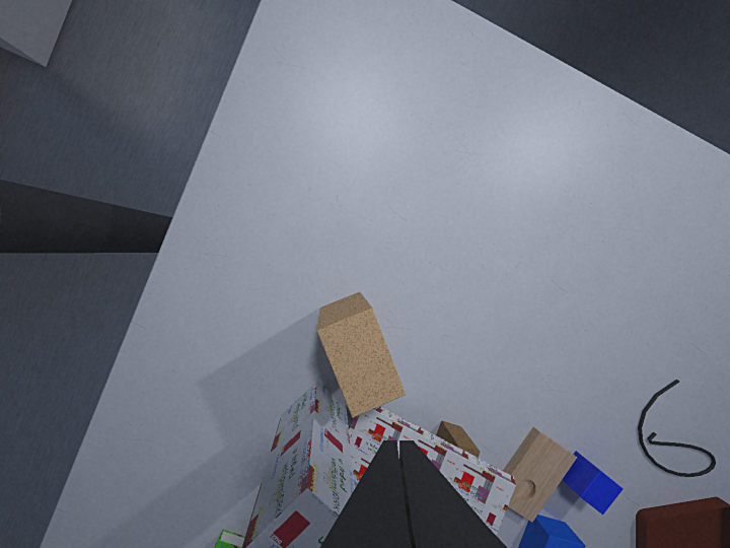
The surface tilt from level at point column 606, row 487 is 0°.
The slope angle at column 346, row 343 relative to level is 0°.
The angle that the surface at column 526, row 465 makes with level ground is 0°.
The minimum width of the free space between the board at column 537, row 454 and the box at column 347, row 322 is 24.3 cm.
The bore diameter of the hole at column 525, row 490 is 3.1 cm.
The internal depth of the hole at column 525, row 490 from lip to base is 0.6 cm.
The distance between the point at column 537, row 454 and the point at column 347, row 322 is 36.3 cm.
